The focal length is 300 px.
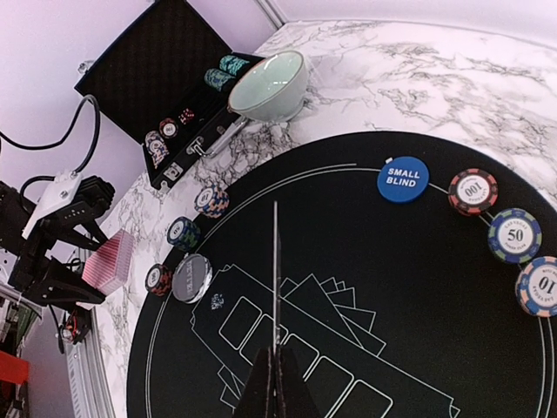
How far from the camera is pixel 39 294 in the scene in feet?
0.714

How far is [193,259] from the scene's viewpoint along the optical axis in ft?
1.142

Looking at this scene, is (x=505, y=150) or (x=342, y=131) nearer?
(x=505, y=150)

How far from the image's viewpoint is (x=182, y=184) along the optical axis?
48.4 centimetres

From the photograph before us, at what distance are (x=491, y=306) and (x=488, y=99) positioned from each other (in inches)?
8.10

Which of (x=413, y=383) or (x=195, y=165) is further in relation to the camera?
(x=195, y=165)

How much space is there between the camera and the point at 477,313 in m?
0.163

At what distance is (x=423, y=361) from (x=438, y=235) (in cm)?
9.6

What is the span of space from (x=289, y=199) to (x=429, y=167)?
0.149 metres

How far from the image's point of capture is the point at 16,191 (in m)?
0.218

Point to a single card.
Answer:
[276, 279]

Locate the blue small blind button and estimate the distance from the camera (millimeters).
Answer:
(403, 179), 249 millimeters

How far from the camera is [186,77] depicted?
2.002 ft

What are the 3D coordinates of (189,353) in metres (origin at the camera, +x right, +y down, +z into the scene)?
(-0.088, 0.156, 0.287)

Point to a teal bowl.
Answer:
(270, 84)

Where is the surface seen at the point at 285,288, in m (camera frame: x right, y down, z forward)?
(0.012, 0.074, 0.267)

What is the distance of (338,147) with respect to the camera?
320 mm

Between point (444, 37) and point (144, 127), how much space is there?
607mm

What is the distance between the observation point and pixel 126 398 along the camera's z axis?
301 millimetres

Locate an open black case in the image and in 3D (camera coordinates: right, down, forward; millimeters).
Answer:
[165,87], at (-234, -264, 602)

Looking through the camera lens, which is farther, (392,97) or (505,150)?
(392,97)
